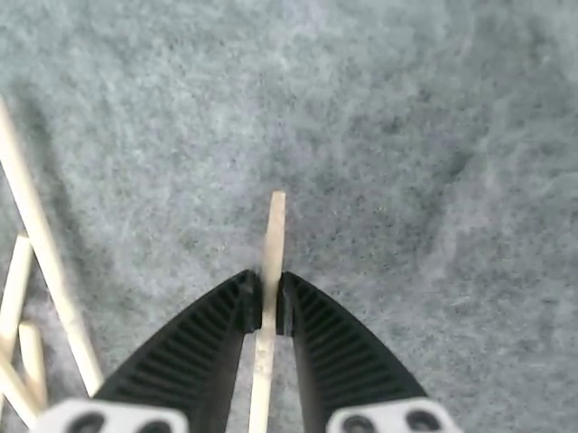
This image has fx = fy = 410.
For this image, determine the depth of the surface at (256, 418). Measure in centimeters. It's 13.7 cm away.
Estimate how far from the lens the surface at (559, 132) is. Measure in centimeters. About 11.2 cm.
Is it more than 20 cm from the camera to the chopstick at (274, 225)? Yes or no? no
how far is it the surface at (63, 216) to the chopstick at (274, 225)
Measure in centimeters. Roughly 6.6 cm.
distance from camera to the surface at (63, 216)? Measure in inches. Around 5.1 in.
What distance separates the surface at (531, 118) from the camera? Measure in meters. It's 0.112 m away.
